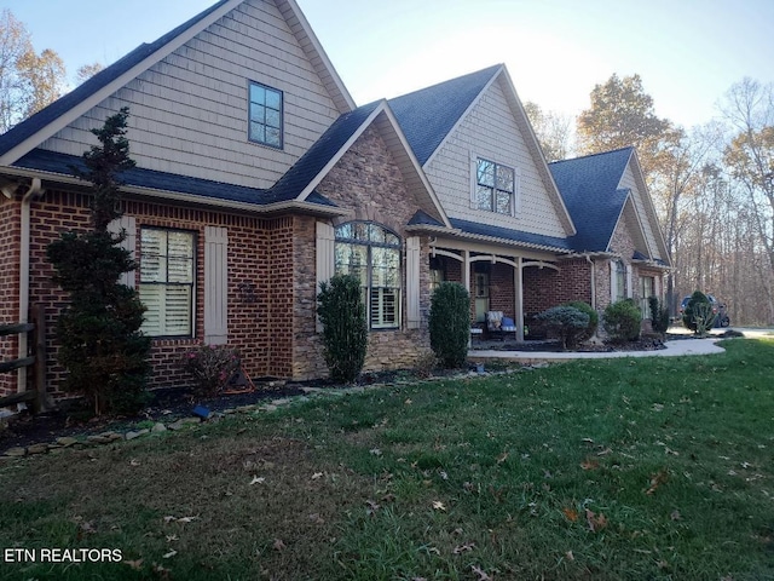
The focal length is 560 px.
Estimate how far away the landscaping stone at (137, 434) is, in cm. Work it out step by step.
Edges: (125, 437), (149, 430)
Real size ≈ 25.2 cm
Apparent size = √((149 - 125)² + (437 - 430)²) = 25 px
Distance = focal length · real size / apparent size = 560 · 25.2 / 25 = 564.5 cm
